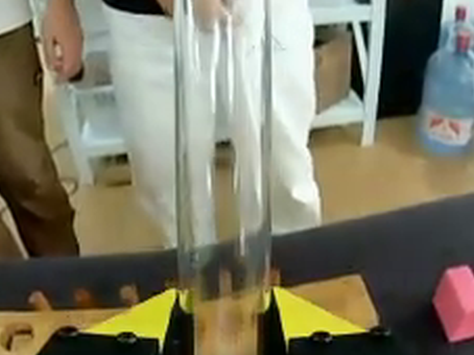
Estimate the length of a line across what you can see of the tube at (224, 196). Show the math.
Physical span ≈ 1.9 cm
Edges: (178, 197), (268, 196)
Span in pixels = √((268 - 178)² + (197 - 196)²) = 90 px
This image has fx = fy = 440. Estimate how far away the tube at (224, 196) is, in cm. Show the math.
Depth = focal length × physical span / span in pixels = 440 × 1.9 / 90 = 9.3 cm
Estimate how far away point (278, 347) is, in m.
0.084
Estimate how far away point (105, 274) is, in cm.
34.5
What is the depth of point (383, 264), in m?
0.342
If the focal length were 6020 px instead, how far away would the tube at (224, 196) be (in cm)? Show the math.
Depth = focal length × physical span / span in pixels = 6020 × 1.9 / 90 = 127.1 cm
